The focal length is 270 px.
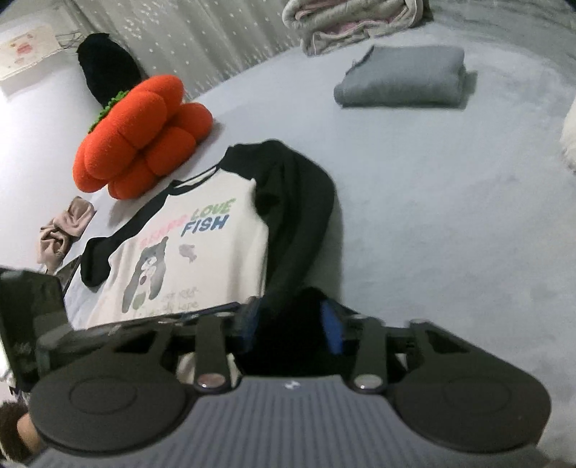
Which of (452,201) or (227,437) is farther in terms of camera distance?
(452,201)

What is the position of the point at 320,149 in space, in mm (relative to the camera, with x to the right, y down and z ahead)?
(38, -109, 314)

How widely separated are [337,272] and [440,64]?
31.1 centimetres

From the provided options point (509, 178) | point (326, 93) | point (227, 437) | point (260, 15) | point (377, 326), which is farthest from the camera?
point (260, 15)

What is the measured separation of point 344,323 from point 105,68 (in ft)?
9.12

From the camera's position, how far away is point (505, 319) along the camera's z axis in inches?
4.37

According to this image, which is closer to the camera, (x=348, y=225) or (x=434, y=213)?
(x=434, y=213)

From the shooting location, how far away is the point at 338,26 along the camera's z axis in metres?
0.70

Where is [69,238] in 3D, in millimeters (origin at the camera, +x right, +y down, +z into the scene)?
(-777, 0, 702)

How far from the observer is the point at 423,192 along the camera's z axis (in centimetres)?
20.0

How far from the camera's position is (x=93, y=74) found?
1.60 metres

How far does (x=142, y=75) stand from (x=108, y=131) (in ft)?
7.49

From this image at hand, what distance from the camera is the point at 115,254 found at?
1.240ft

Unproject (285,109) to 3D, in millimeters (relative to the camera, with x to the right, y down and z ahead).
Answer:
(-9, -249, 475)

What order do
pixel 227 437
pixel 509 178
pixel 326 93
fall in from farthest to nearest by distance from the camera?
1. pixel 326 93
2. pixel 509 178
3. pixel 227 437

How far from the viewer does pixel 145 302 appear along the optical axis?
0.26 meters

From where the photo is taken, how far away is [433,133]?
0.24 meters

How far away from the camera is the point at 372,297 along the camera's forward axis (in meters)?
0.16

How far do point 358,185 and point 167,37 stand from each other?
8.424 feet

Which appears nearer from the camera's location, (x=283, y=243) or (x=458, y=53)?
(x=283, y=243)

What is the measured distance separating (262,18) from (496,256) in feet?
8.03

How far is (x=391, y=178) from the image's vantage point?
228mm

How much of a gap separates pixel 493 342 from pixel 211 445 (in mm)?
147
